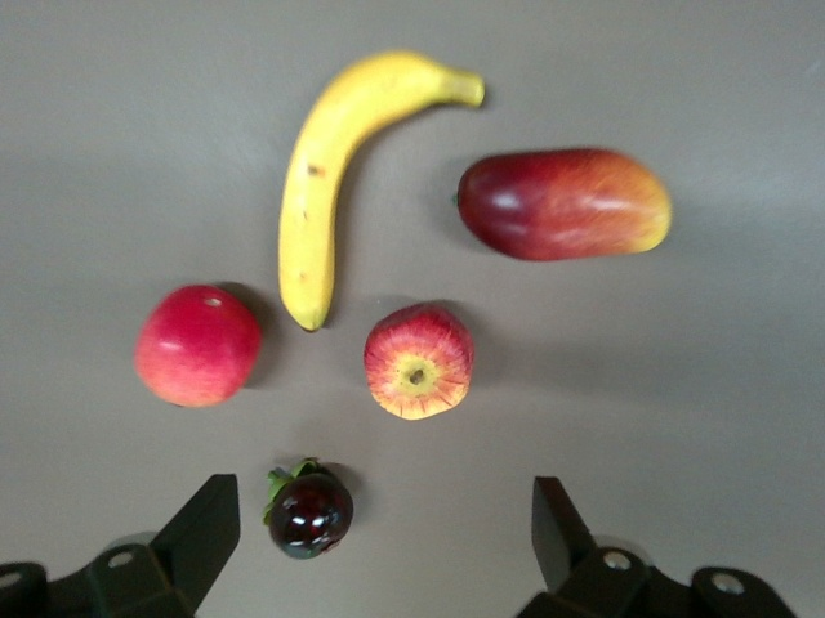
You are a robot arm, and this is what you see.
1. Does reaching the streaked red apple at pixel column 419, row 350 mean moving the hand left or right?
Right.
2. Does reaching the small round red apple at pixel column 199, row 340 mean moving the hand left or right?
Left.
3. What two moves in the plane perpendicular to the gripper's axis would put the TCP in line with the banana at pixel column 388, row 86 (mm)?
Left 6 mm, then up 182 mm.
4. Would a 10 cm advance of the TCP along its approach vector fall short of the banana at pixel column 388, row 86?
Yes.
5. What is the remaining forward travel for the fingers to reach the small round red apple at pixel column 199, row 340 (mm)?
142 mm.
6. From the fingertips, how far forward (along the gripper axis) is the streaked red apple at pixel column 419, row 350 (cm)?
12.9 cm.
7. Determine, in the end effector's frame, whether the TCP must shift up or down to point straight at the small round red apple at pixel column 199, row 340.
Up.
